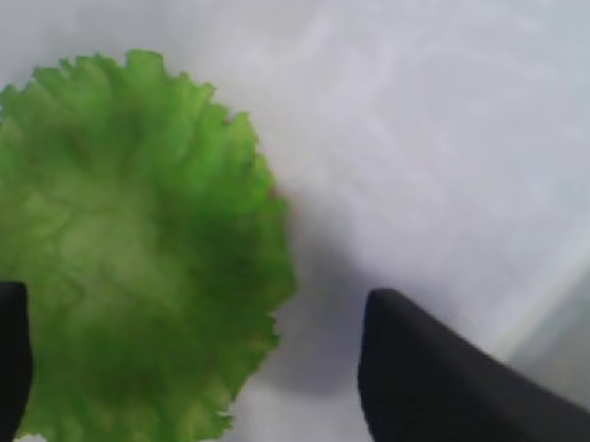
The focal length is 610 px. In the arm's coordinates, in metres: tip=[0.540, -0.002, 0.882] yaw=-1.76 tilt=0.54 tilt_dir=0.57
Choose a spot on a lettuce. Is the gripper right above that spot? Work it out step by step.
Lettuce: pixel (115, 191)
Spot straight below the gripper: (267, 286)
Error right in the picture ≈ -0.045 m
Error up in the picture ≈ 0.025 m
Picture right, in the arm's axes = (cos(yaw), sin(yaw)) = (cos(-1.76), sin(-1.76)) = (-0.188, -0.982)
Picture up, in the arm's axes = (-sin(yaw), cos(yaw)) = (0.982, -0.188)
Move = error right × picture right + error up × picture up = -0.045 × (-0.188, -0.982) + 0.025 × (0.982, -0.188) = (0.033, 0.039) m
Target = tip + move = (0.540, -0.002) + (0.033, 0.039) = (0.573, 0.037) m
Length of the move = √(0.033² + 0.039²) = 0.051 m
Lined up (within 0.02 m)? 0.051 ≥ 0.02, so no
